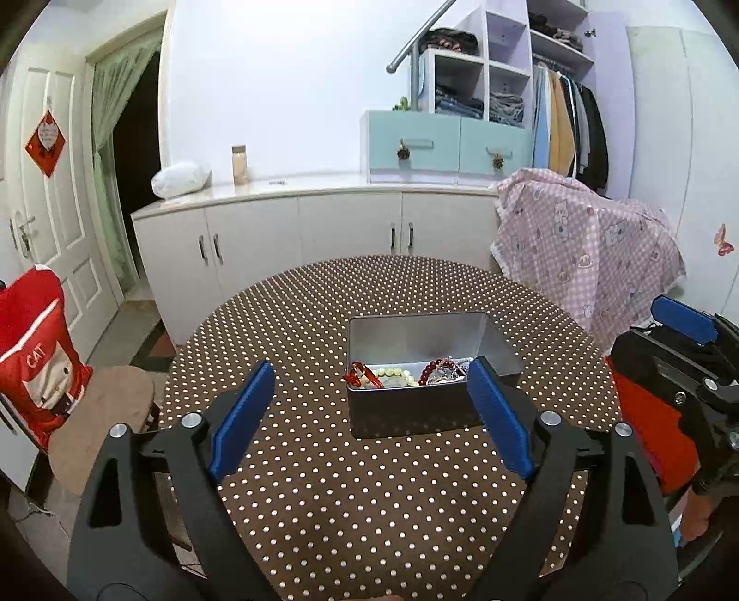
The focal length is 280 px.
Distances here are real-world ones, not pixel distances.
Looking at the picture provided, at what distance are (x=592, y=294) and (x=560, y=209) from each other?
0.300 metres

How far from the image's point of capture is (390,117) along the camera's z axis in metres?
0.934

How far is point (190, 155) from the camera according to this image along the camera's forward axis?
3.919 ft

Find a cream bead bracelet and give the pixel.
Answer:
(393,372)

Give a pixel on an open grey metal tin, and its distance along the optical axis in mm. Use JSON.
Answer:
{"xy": [416, 419], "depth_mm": 210}

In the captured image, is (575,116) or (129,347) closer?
(575,116)

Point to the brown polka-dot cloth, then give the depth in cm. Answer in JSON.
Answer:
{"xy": [351, 518], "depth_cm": 15.4}

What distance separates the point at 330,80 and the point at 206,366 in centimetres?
137.3

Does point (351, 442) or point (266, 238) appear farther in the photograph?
point (266, 238)

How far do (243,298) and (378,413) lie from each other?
1.016 feet

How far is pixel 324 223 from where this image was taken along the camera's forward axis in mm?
1008

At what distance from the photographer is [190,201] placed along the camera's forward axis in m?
0.951

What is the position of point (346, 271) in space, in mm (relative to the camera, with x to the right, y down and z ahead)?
(-44, -25, 506)

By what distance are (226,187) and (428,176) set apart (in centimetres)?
91.0

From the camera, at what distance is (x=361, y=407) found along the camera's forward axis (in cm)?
19.8

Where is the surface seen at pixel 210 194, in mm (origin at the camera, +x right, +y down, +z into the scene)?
(-692, -392, 1043)

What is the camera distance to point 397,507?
0.533 ft

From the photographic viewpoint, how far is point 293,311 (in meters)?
0.394

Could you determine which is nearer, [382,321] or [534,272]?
[382,321]

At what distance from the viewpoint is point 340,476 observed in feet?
0.611
